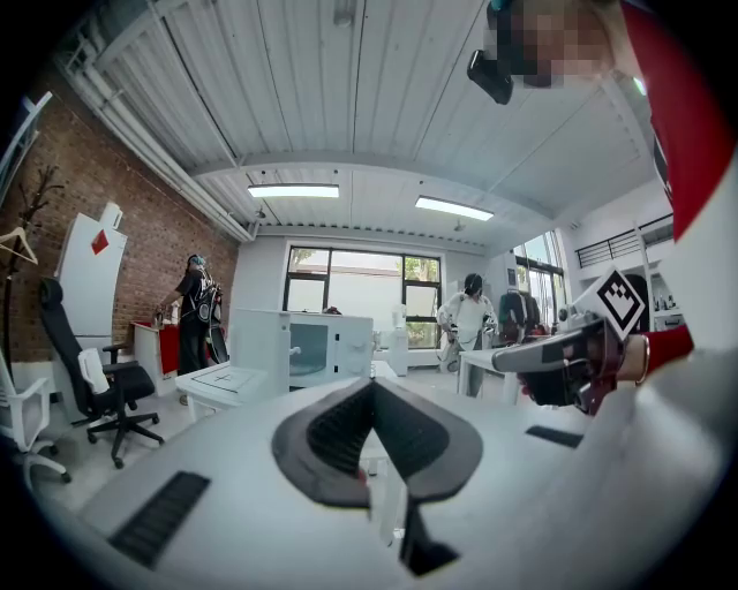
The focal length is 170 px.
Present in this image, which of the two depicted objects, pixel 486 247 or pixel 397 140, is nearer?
pixel 397 140

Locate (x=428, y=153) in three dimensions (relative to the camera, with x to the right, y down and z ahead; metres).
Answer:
(0.665, -1.610, 1.624)

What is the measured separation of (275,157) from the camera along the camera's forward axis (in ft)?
5.102

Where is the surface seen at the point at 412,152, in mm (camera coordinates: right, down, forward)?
(478, -1615, 1637)

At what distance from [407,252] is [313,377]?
12.037 feet

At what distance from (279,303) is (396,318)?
2.234 meters

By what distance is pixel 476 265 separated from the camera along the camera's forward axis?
388.5cm

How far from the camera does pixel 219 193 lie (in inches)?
80.91

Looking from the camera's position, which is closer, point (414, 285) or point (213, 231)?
point (213, 231)

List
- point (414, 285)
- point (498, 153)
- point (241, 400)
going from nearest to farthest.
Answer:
1. point (241, 400)
2. point (498, 153)
3. point (414, 285)

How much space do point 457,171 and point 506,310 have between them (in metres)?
3.308

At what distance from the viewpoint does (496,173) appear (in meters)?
1.666

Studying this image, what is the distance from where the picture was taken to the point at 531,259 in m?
4.416

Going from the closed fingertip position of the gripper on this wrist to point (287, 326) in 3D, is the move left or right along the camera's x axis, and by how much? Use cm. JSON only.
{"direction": "left", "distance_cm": 15.3}

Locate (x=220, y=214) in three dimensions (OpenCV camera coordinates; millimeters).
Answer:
(-2375, -1261, 2126)

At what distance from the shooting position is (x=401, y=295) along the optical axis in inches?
147.63

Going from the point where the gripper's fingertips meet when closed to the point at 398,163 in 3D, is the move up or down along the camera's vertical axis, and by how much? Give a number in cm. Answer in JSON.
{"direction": "up", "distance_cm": 155.4}

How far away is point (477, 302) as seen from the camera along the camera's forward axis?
5.076 ft

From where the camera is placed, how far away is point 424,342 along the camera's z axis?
146.03 inches

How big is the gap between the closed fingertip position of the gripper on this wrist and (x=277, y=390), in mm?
252

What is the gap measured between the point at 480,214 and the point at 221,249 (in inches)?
171.19

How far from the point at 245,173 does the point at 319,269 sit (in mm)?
2228

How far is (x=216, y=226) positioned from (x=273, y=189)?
166.0 cm

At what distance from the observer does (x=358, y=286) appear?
3.678 metres

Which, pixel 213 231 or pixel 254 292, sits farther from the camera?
pixel 254 292

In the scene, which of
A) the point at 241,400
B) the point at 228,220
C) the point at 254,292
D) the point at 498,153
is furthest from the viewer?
the point at 254,292

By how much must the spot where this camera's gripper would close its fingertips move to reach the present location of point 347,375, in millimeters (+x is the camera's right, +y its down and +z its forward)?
(-75, 187, 375)
